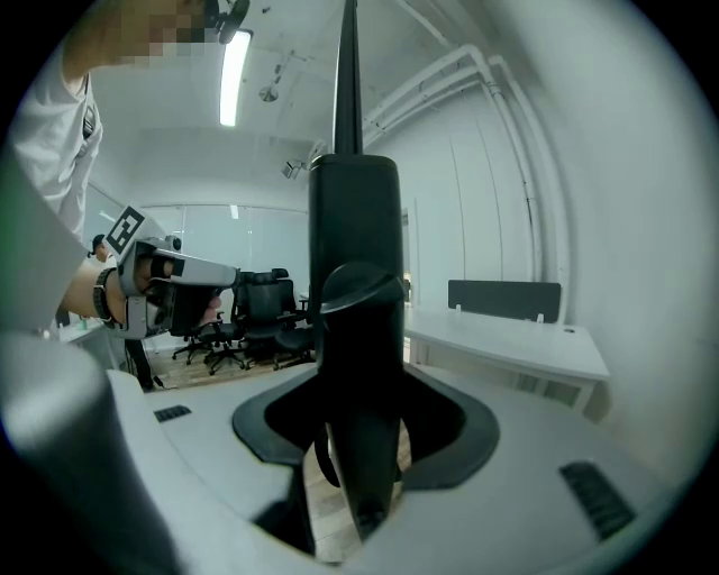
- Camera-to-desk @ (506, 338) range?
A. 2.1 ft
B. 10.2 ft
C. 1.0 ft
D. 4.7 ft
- A.
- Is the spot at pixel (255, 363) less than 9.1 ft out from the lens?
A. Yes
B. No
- A.
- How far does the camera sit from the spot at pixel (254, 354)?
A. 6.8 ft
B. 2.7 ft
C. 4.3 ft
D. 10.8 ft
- A.
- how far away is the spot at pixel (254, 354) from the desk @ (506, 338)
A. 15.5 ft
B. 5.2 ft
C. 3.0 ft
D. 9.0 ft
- D.
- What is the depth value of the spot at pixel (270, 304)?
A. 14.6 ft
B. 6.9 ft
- B.
